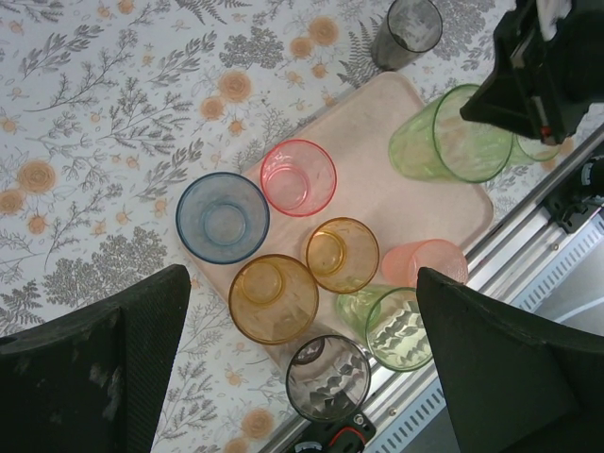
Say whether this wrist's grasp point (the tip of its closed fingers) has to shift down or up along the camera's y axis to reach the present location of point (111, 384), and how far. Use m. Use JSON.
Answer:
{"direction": "down", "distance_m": 0.020}

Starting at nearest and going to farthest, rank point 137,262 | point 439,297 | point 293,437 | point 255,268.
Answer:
point 439,297
point 255,268
point 137,262
point 293,437

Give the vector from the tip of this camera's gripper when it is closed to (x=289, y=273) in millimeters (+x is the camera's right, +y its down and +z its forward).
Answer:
(-10, 25, 202)

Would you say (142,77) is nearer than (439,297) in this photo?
No

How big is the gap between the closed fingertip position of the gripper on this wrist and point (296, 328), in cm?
20.9

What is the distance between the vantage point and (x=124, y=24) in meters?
0.455

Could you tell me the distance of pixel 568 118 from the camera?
25.0 centimetres

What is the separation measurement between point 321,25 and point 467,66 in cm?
22.7

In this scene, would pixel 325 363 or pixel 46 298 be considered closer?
pixel 325 363

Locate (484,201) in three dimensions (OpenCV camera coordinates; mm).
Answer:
(273, -38, 538)

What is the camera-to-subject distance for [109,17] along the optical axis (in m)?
0.452

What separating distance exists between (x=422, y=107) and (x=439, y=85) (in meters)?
0.052

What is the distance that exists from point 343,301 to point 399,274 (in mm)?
75

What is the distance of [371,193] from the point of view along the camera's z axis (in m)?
0.507

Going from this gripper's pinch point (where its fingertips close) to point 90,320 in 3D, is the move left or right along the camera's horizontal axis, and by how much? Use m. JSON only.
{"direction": "left", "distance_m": 0.051}

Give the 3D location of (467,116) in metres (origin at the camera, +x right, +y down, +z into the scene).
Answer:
(0.151, -0.099, 0.329)

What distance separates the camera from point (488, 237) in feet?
1.785

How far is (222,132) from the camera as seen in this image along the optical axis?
1.555 feet

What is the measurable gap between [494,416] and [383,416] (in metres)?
0.474

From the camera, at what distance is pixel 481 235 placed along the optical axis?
537 millimetres

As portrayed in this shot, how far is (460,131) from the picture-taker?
0.351 m

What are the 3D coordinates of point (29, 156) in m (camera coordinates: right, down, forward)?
(-0.316, -0.084, 0.430)

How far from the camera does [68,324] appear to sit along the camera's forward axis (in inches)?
3.35

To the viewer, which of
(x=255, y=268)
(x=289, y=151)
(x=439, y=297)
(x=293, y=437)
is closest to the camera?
(x=439, y=297)

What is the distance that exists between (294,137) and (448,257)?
0.784 ft

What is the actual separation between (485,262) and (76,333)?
56.6 centimetres

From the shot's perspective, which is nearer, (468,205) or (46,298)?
(46,298)
